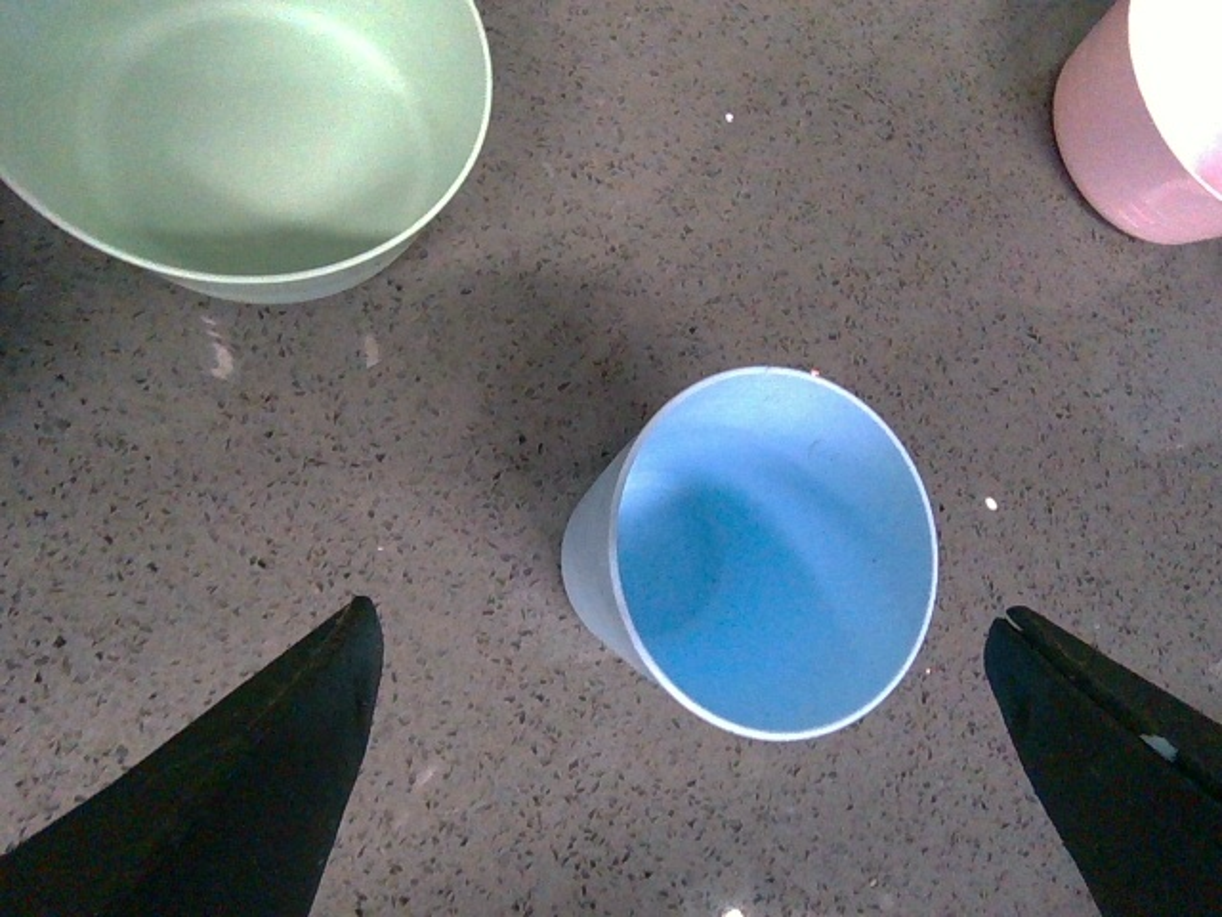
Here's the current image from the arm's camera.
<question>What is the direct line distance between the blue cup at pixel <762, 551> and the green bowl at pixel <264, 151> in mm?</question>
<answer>179</answer>
